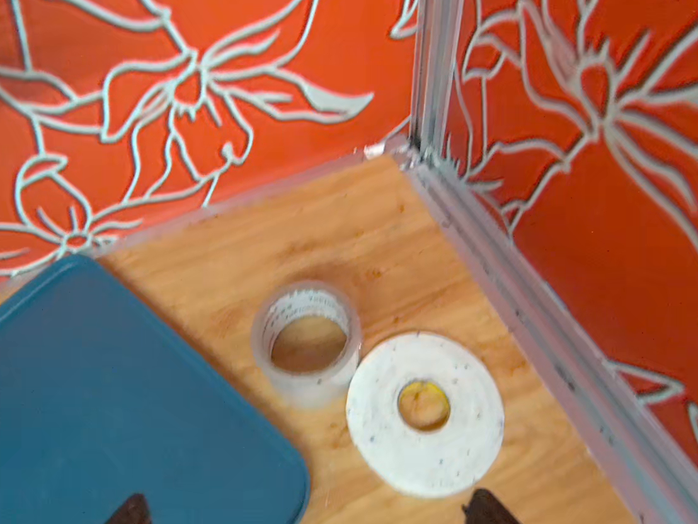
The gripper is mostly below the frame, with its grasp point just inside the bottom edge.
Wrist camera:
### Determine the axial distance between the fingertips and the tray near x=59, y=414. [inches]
That'd be 9.0 in.

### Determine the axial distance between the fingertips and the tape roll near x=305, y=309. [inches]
That'd be 11.1 in.

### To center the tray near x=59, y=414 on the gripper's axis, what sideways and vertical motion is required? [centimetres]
The alignment correction needed for the tray near x=59, y=414 in the end effector's frame is 23.3 cm to the left and 19.4 cm down.

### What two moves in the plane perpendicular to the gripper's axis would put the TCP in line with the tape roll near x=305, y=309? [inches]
Shift 0.3 in to the left and 4.7 in down.

